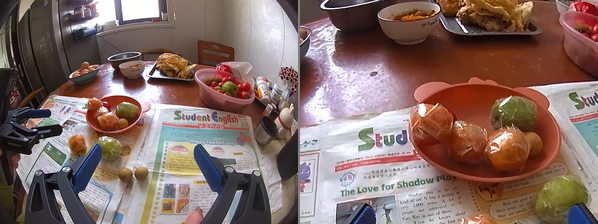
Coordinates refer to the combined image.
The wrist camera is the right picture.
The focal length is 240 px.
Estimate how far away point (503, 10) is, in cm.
41.4
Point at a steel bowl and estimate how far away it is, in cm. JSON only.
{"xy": [362, 5], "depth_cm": 36.2}
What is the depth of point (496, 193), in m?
0.220
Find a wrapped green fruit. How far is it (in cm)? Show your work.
Pixel: (514, 113)
Endpoints: (490, 112), (538, 114)
Size in pixels = √((538 - 490)² + (114 - 112)²) = 48 px
Actual size ≈ 5.1 cm
Distance = focal length × actual size / size in pixels = 240 × 5.1 / 48 = 25.5 cm
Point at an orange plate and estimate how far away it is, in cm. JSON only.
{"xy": [467, 96], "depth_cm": 28.4}
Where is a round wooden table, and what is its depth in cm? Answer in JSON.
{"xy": [377, 76], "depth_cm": 32.9}
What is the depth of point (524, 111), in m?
0.243
